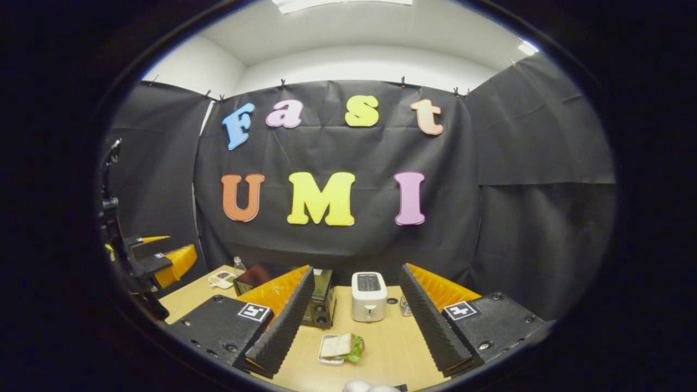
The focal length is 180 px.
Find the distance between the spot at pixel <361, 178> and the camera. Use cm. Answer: It's about 86.7 cm away.
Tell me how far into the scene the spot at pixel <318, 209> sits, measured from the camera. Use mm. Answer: Estimated at 867 mm.
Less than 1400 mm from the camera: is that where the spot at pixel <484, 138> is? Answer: yes
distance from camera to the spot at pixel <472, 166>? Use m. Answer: Somewhere near 0.799 m.
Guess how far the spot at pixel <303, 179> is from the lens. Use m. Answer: Estimated at 0.876 m.
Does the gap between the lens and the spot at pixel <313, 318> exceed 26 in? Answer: no
